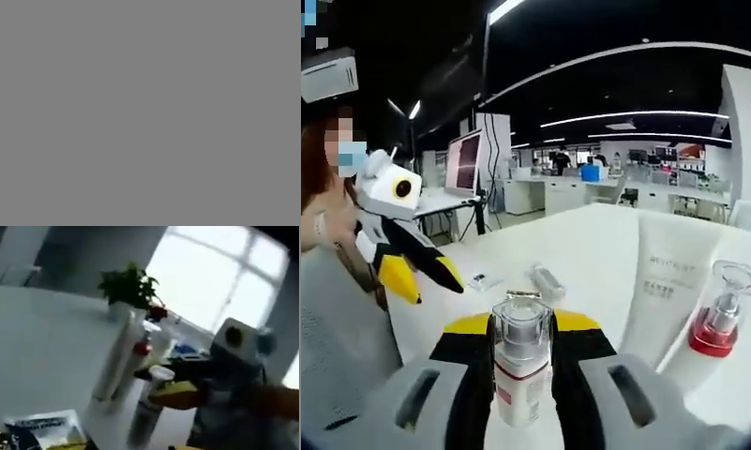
How far would I have to move to get from the green potted plant seen at (x=127, y=289) to the spot at pixel (x=233, y=327) in a straight line? Answer: 85.8 cm
How far would I have to move to get from the tube seen at (x=114, y=363) to the spot at pixel (x=120, y=253) in a straight line? Answer: 266.2 cm
How far would I have to move to get from the spot at pixel (x=53, y=336) to the spot at pixel (x=186, y=272) in a straight line? Answer: 226.8 cm
